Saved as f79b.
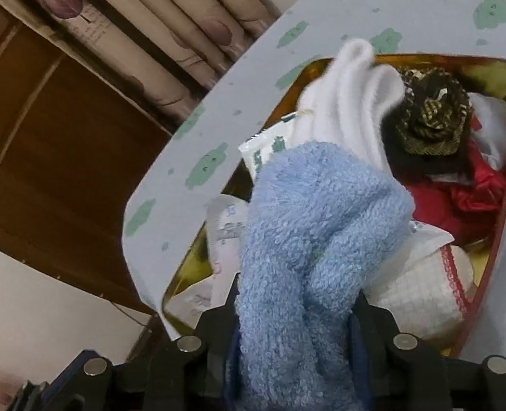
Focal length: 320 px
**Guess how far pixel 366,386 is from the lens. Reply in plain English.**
0.064 metres.

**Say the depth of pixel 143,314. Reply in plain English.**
Approximately 1.108 metres.

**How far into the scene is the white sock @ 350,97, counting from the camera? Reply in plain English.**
About 0.123 metres.

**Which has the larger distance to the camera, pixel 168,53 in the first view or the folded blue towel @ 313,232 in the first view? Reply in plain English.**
Pixel 168,53 in the first view is more distant.

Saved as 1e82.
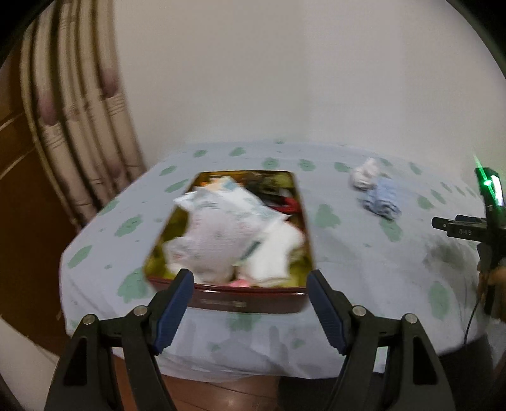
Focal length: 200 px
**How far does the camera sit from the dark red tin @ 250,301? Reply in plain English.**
I'd estimate 0.171 metres.

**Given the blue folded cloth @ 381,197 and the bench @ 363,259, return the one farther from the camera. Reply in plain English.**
That's the blue folded cloth.

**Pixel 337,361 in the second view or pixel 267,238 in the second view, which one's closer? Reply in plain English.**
It's pixel 337,361 in the second view.

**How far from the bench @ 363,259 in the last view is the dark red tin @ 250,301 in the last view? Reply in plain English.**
0.169 metres or so.

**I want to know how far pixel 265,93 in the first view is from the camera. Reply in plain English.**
About 0.373 metres from the camera.

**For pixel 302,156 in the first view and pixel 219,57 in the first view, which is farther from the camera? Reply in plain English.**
Pixel 219,57 in the first view is further away.

